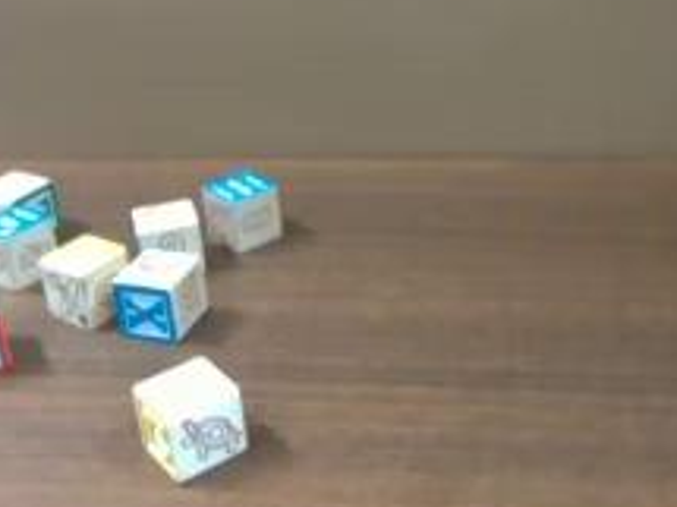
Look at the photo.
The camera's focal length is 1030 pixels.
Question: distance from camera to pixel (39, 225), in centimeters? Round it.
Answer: ~53cm

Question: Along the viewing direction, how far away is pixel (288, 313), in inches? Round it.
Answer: ~19in

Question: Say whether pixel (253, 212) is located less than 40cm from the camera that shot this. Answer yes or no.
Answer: No

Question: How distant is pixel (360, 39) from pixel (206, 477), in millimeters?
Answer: ~310mm

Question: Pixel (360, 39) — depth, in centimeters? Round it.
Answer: ~61cm

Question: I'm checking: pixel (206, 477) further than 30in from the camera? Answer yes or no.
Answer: No

